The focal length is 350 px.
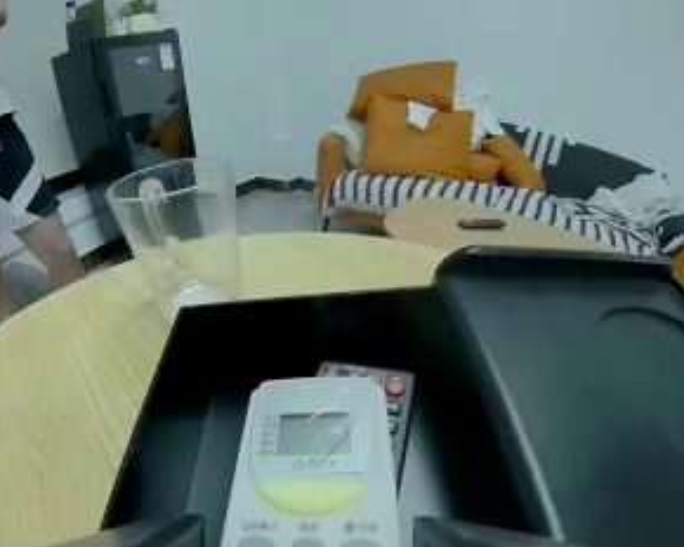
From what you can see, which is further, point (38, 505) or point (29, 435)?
point (29, 435)

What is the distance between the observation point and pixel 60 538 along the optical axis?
0.104 meters

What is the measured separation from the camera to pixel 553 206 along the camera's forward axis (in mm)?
1535

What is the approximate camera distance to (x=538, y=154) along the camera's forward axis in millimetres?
1763

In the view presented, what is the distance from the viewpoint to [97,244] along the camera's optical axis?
5.566 feet

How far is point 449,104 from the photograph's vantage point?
168.2cm

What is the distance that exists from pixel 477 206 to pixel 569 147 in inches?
37.01

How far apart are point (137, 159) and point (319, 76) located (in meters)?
1.380

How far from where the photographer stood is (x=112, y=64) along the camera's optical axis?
108.1 centimetres

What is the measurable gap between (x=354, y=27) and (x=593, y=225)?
1.657 meters

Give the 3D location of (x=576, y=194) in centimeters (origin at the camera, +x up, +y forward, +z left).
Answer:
(42.8, 168.4, -117.5)

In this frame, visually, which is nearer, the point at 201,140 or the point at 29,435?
the point at 29,435

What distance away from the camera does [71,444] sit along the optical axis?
0.486 feet

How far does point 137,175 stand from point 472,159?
5.930 ft

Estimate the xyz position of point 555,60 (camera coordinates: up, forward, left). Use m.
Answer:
(1.091, 1.604, -1.067)

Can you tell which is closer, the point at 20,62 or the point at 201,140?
the point at 20,62

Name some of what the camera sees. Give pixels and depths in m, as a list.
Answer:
- open black container (147, 427): 0.110 m

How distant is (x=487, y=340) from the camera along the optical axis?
4.93 inches
